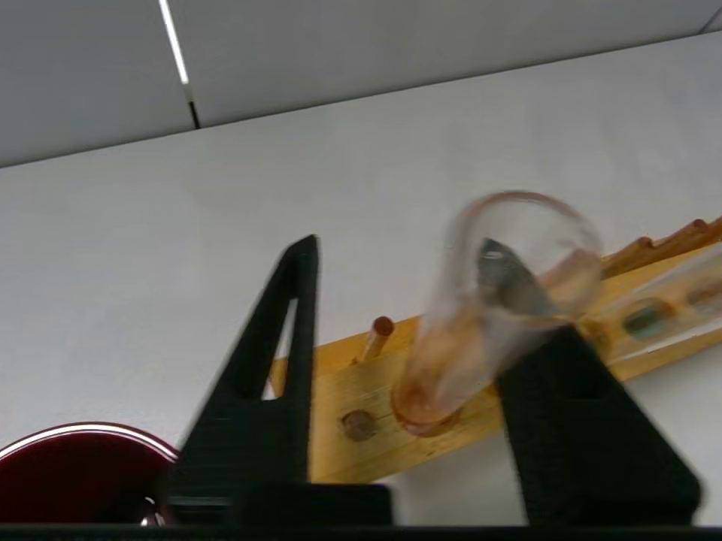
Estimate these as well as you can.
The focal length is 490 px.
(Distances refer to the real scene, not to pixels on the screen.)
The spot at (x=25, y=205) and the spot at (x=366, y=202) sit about 19.2 centimetres from each other.
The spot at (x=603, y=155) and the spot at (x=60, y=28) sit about 31.9 centimetres from each other.
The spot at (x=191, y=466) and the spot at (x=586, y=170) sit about 31.4 centimetres from each other.
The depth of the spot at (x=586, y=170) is 31.5 centimetres.
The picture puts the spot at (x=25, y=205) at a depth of 26.5 centimetres.
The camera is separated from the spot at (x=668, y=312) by 17.6 centimetres.
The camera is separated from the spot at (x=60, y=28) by 21.6 centimetres.
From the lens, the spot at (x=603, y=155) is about 32.3 centimetres away.
